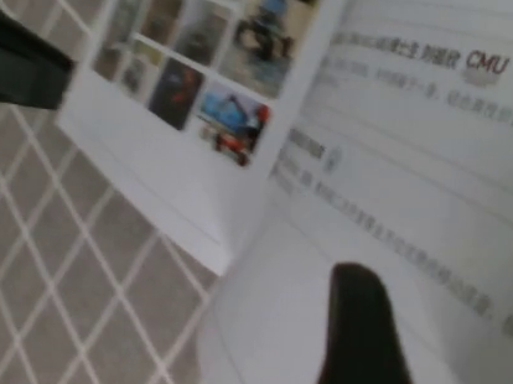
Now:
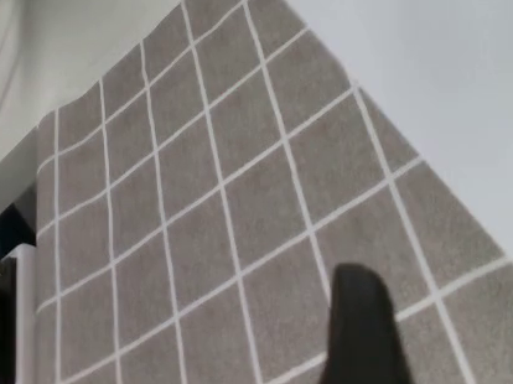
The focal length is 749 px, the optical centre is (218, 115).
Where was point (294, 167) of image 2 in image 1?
[12, 198]
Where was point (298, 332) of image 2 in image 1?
[27, 291]
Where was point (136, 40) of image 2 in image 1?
out of view
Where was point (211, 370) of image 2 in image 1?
out of view
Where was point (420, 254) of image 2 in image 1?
[77, 211]
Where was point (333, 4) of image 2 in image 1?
hidden
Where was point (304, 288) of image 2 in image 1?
[27, 264]
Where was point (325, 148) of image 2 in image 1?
[26, 178]
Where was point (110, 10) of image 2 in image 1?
out of view
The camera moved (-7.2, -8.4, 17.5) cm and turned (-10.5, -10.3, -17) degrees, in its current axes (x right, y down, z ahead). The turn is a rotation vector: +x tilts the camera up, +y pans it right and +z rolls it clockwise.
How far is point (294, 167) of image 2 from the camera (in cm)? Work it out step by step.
Match in image 1: (12, 198)
Lens distortion: small
Without the rotation = (12, 198) rotated by (10.5, 10.3, 17) degrees = (155, 19)
Shift in y = 19 - 167 = -148 px
Pixels from centre = 19 - 115 = -96 px
Depth = (focal length * move down - pixels from centre * move ahead) / shift = (749 * (-8.4) - (-96) * 17.5) / (-148) = (-6291.6 - (-1680)) / (-148) = -4611.6 / (-148) = 31.2 cm
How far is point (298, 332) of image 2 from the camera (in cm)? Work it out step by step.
Match in image 1: (27, 291)
Lens distortion: small
Without the rotation = (27, 291) rotated by (10.5, 10.3, 17) degrees = (146, 108)
Shift in y = 108 - 332 = -224 px
Pixels from centre = 108 - 115 = -7 px
Depth = (focal length * move down - pixels from centre * move ahead) / shift = (749 * (-8.4) - (-7) * 17.5) / (-224) = (-6291.6 - (-122.5)) / (-224) = -6169.1 / (-224) = 27.5 cm
